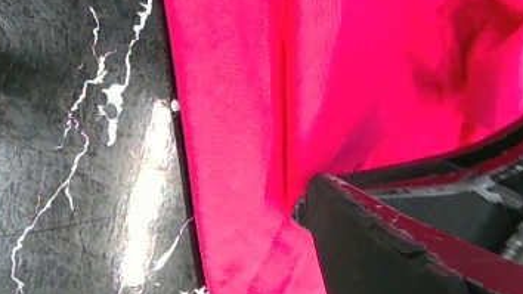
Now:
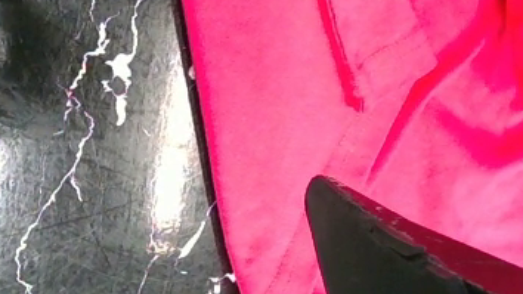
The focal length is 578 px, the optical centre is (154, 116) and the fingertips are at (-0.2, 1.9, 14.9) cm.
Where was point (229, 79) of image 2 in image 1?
[210, 121]
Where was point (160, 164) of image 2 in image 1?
[142, 183]
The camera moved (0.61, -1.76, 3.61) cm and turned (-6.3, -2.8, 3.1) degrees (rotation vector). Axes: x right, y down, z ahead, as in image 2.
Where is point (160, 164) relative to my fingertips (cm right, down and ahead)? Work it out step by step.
In image 1: (142, 183)
Lens distortion: small
With the camera's turn undone = (142, 183) rotated by (6.3, 2.8, -3.1) degrees = (172, 119)
Parallax in y = 119 - 164 = -45 px
Pixels from centre = 119 - 116 = 3 px
Depth = (focal length × move down - pixels from centre × move ahead) / parallax = (578 × (-1.76) - 3 × 3.61) / (-45) = (-1017.28 - 10.83) / (-45) = -1028.11 / (-45) = 22.8 cm
Right of the camera = (x - centre x) × depth / focal length = (160 - 154) × 22.8 / 578 = 0.2 cm
Down from the camera = (y - centre y) × depth / focal length = (164 - 116) × 22.8 / 578 = 1.9 cm
Offset = (right, down, depth) - fingertips = (0.2, 1.9, 22.8) - (-0.2, 1.9, 14.9) = (0.4, 0.0, 7.9) cm
Between the fingers? no
